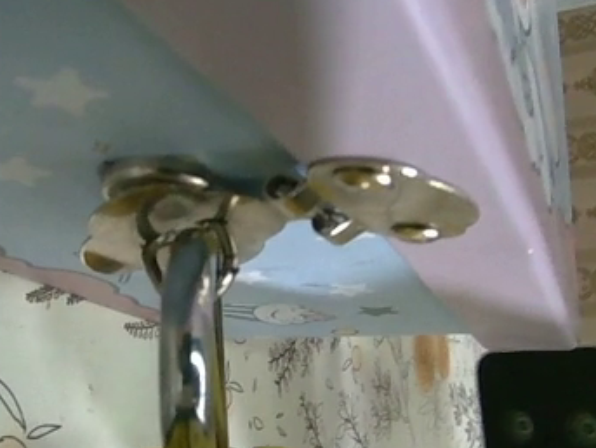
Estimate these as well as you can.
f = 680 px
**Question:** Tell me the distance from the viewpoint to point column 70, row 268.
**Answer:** 9.7 cm

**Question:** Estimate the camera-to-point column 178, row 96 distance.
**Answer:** 5.3 cm

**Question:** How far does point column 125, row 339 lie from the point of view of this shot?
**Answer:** 12.5 cm

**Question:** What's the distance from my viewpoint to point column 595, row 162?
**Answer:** 72.6 cm

